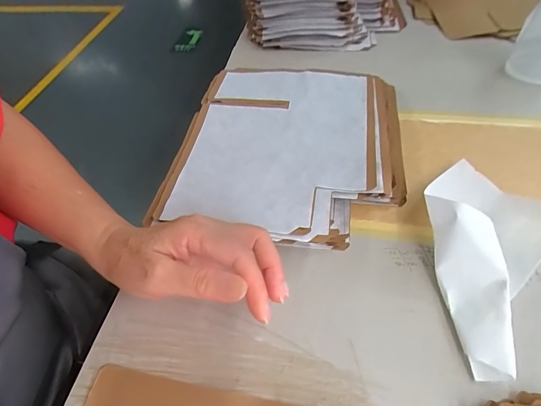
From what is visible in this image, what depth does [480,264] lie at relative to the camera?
0.889 feet

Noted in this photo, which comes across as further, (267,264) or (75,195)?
(75,195)

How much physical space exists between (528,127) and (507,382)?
0.925 feet

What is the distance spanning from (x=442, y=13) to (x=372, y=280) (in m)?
0.515

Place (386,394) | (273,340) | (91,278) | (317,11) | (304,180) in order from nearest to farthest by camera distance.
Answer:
(386,394) < (273,340) < (304,180) < (91,278) < (317,11)

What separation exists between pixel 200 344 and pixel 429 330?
0.174 meters

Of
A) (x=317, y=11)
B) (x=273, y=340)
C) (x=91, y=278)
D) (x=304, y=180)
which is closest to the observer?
(x=273, y=340)

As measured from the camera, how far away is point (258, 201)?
0.317 m

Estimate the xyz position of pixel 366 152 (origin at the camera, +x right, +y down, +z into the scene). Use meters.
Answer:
(0.094, -0.049, 0.345)

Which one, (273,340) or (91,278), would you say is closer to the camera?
(273,340)

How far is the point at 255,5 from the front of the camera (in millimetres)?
487

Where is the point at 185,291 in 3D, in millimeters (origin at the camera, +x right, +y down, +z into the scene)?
(-56, 59, 233)

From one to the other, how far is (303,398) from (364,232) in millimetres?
149

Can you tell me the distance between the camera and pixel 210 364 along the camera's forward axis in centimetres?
26.1

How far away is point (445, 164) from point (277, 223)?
19.2 centimetres

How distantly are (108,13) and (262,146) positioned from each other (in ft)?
7.061

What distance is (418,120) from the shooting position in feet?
1.355

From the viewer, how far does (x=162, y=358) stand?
0.870ft

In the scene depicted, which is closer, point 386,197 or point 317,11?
point 386,197

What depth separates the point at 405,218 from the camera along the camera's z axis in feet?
1.080

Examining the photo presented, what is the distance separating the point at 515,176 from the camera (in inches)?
13.70

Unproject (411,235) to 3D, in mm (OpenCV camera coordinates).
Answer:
(127, 29, 317)

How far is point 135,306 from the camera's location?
0.293 metres
